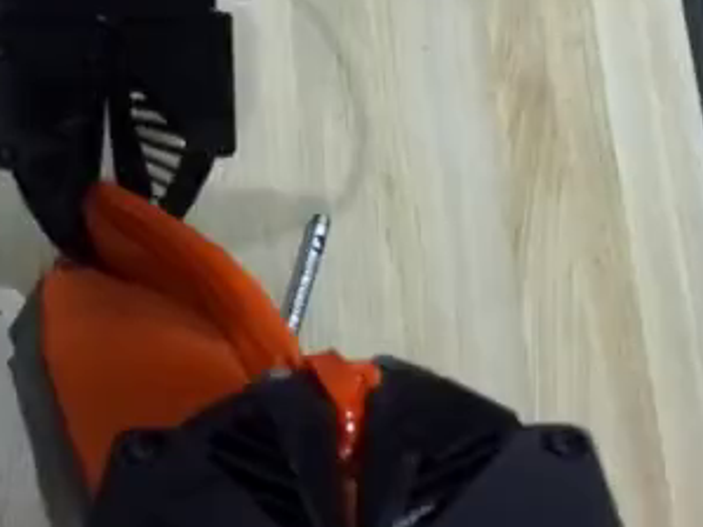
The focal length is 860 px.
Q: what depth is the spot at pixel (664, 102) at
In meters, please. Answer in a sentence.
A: The camera sees the spot at pixel (664, 102) at a depth of 0.621 meters.
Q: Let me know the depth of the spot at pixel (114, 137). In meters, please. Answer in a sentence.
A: The spot at pixel (114, 137) appears at a camera distance of 0.339 meters.
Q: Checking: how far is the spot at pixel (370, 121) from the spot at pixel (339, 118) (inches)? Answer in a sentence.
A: Going straight from the spot at pixel (370, 121) to the spot at pixel (339, 118) covers 0.8 inches.
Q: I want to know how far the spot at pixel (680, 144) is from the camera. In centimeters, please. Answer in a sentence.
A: The spot at pixel (680, 144) has a depth from the camera of 61.4 centimeters.
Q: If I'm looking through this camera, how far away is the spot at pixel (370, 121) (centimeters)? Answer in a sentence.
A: The spot at pixel (370, 121) is at a depth of 51.4 centimeters.
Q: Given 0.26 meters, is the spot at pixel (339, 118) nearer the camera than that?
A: no
